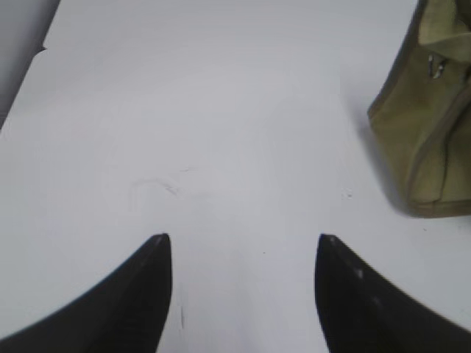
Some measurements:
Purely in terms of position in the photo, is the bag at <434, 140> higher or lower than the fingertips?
higher

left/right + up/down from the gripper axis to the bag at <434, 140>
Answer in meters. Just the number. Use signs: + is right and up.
(+0.183, -0.029)

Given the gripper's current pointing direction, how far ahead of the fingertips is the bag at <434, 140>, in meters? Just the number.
0.228

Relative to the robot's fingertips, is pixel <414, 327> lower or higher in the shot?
lower

